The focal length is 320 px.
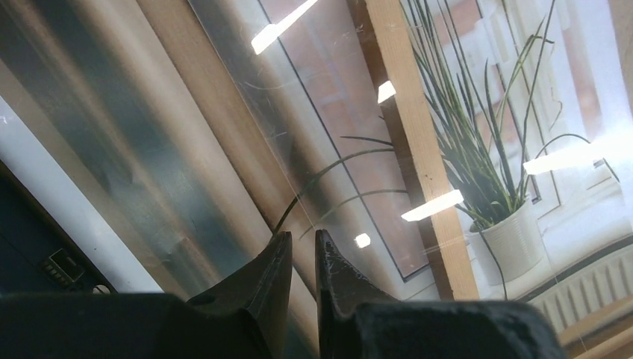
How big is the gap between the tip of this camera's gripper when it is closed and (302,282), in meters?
0.046

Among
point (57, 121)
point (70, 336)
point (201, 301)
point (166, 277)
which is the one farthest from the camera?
point (166, 277)

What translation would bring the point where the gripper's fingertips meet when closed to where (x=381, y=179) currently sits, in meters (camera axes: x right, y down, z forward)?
(0.040, -0.027, 0.028)

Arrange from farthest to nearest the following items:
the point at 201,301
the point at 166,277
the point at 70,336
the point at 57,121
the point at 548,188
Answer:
1. the point at 548,188
2. the point at 166,277
3. the point at 57,121
4. the point at 201,301
5. the point at 70,336

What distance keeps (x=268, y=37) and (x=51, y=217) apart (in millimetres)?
132

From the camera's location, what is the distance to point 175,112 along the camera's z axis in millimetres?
149

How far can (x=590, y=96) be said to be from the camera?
18.7 cm

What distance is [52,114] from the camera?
0.458 ft

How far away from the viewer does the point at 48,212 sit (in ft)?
0.485

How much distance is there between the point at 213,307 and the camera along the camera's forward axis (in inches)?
1.49

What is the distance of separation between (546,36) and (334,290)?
185 millimetres

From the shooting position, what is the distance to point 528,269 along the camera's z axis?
210 millimetres

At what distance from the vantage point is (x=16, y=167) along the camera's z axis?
140 millimetres

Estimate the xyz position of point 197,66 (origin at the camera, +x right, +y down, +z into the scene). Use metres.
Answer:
(-0.057, -0.053, 0.146)

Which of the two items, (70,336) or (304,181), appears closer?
(70,336)

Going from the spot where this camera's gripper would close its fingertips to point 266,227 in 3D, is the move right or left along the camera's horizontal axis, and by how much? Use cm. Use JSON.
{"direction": "left", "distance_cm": 2.1}

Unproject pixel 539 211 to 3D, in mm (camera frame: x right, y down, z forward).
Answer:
(137, 18, 200)

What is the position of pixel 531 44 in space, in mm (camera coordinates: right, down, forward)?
(115, -75, 172)

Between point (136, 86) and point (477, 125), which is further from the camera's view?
point (477, 125)

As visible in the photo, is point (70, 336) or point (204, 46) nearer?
point (70, 336)

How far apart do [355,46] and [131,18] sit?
101 millimetres

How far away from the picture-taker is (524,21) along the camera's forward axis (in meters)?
0.168

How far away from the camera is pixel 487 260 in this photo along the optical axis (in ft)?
0.662

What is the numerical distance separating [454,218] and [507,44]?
99mm

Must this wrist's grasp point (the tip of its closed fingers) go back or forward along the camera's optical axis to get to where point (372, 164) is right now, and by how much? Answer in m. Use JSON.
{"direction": "forward", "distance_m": 0.025}

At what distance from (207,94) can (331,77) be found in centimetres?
6.0

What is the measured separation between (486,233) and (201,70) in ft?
0.604
